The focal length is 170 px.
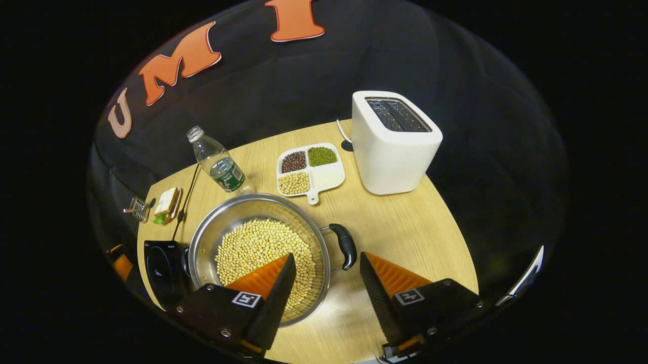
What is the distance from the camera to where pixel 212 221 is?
260 mm

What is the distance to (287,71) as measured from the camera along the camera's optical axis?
0.34 meters

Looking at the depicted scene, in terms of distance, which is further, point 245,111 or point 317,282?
point 245,111

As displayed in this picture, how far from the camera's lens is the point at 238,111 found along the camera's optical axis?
1.388 feet

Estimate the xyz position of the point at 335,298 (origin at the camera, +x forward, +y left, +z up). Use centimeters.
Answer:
(20.6, -1.7, -21.0)

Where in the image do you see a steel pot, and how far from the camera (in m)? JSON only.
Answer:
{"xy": [238, 222], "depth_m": 0.299}

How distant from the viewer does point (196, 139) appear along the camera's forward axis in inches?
8.13

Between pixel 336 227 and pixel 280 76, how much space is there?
47.2cm

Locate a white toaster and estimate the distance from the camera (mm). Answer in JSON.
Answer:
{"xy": [395, 144], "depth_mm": 202}

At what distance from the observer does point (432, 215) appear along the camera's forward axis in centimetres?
26.8

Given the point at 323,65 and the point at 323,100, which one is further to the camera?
the point at 323,100

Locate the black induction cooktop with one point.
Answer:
[158, 270]

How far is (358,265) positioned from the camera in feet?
0.78

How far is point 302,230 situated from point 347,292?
0.476 ft

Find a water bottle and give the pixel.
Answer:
(217, 162)

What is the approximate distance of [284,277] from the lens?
105mm

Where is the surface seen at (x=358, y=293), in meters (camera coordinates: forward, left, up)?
(0.205, -0.054, -0.200)

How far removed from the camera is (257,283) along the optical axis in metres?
0.09

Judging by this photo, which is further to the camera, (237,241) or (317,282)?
(237,241)

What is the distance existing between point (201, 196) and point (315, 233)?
15.81 inches

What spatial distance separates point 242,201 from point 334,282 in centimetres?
23.1
